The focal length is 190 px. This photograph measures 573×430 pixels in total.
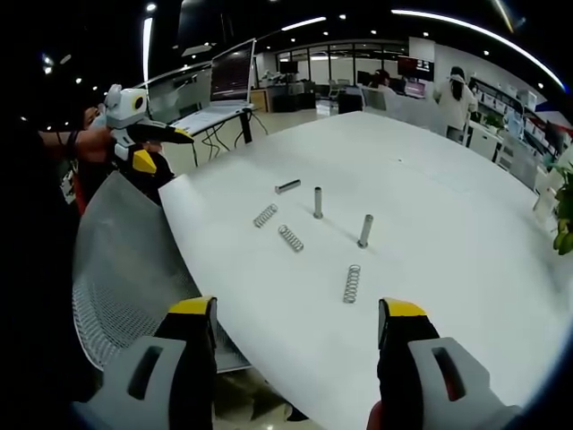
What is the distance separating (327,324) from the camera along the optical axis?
19.7 cm

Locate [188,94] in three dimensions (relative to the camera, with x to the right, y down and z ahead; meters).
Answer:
(-3.226, -3.810, 4.214)

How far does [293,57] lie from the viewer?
13.846 ft

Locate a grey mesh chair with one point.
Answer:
(126, 270)

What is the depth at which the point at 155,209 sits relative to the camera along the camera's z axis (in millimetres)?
387

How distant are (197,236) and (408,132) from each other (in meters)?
0.945

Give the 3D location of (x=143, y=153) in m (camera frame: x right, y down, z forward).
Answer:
(-0.214, -0.093, 0.196)

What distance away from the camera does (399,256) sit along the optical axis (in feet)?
0.834

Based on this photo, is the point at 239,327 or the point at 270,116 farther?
the point at 270,116

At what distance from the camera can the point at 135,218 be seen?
0.292 meters

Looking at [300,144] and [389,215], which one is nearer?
[389,215]

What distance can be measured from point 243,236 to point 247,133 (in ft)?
2.039

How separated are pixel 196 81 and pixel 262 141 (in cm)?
599.6

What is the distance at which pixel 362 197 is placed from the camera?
36.6 cm

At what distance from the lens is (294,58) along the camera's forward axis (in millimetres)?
4253

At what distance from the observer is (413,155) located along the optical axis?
0.519m

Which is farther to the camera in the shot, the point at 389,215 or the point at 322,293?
the point at 389,215

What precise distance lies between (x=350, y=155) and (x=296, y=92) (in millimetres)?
5132
